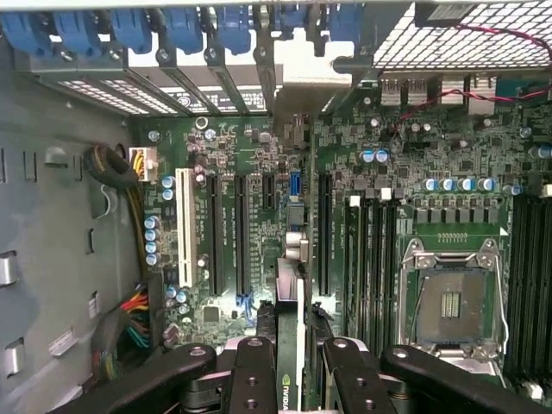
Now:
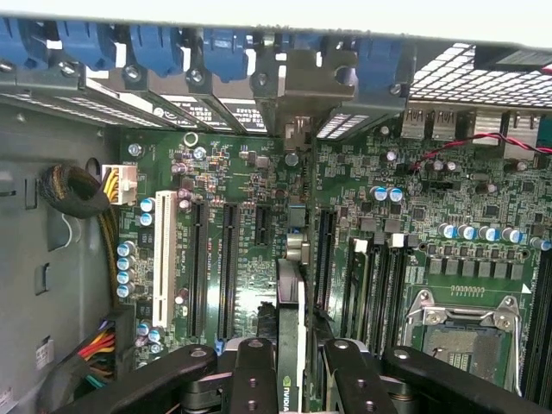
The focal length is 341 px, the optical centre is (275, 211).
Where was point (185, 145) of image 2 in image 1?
[197, 128]
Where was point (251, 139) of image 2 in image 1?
[253, 119]
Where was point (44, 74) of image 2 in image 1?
[97, 61]
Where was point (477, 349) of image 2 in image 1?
[465, 288]
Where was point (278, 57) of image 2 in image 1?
[272, 34]
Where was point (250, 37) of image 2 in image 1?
[251, 21]
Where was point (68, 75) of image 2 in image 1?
[115, 60]
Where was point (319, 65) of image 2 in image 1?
[304, 39]
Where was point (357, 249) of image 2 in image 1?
[352, 204]
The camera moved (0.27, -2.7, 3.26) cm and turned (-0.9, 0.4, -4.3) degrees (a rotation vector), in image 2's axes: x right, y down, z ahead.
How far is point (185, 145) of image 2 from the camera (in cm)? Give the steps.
In image 1: (197, 128)
Lens distortion: small
Corrected for the turn = (197, 128) rotated by (0.9, -0.4, 4.3) degrees = (201, 116)
Parallax in y = 116 - 145 = -29 px
Pixels from centre = 116 - 211 = -95 px
Depth = (focal length * move down - pixels from centre * move ahead) / parallax = (341 * (-2.7) - (-95) * 3.26) / (-29) = (-920.7 - (-309.7)) / (-29) = -611 / (-29) = 21.1 cm
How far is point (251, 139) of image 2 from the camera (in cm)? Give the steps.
In image 1: (253, 119)
Lens distortion: small
Corrected for the turn = (253, 119) rotated by (0.9, -0.4, 4.3) degrees = (258, 112)
Parallax in y = 112 - 139 = -27 px
Pixels from centre = 112 - 211 = -99 px
Depth = (focal length * move down - pixels from centre * move ahead) / parallax = (341 * (-2.7) - (-99) * 3.26) / (-27) = (-920.7 - (-322.74)) / (-27) = -597.96 / (-27) = 22.1 cm
